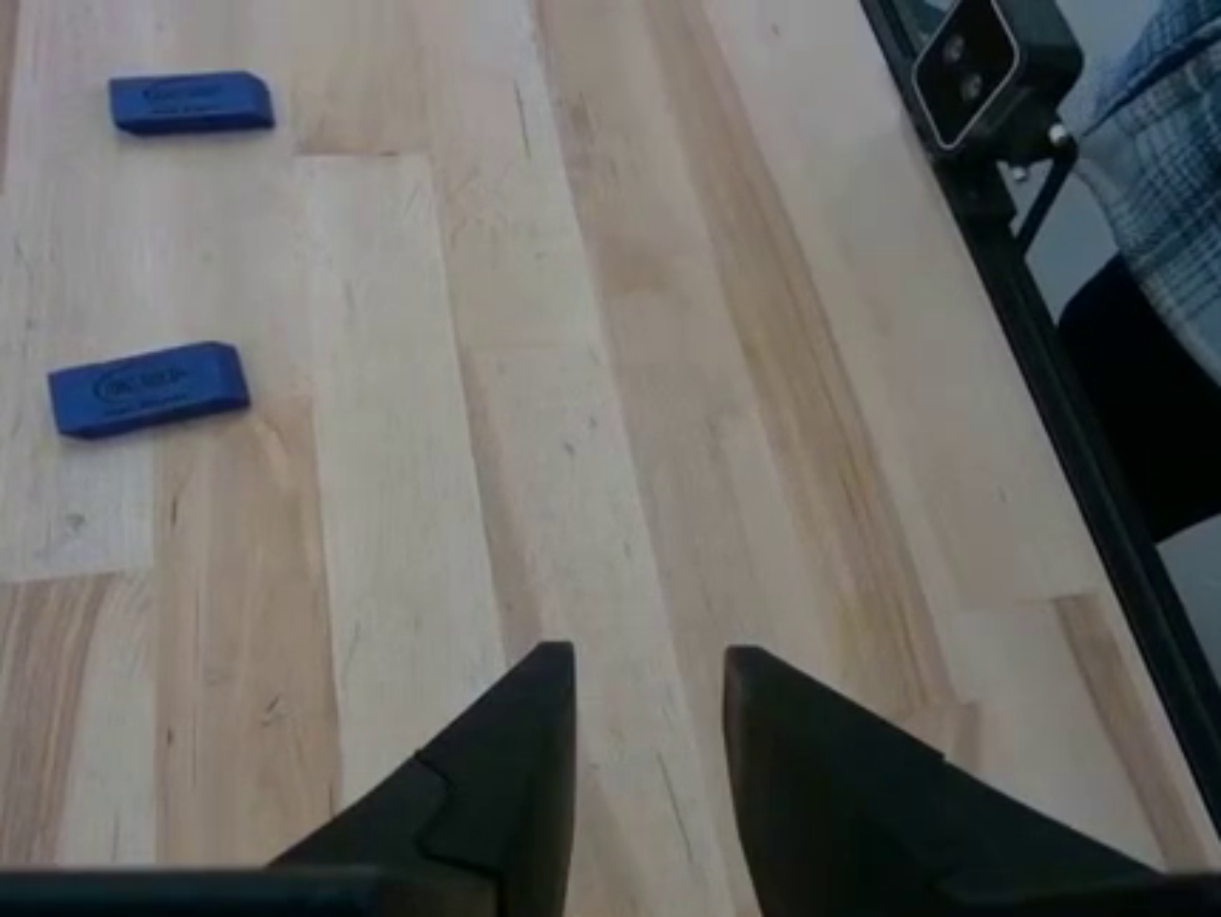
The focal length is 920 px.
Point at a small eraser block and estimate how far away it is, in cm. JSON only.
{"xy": [140, 393], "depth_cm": 24.7}
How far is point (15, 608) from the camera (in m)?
0.225
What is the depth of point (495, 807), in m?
0.067
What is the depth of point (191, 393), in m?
0.250
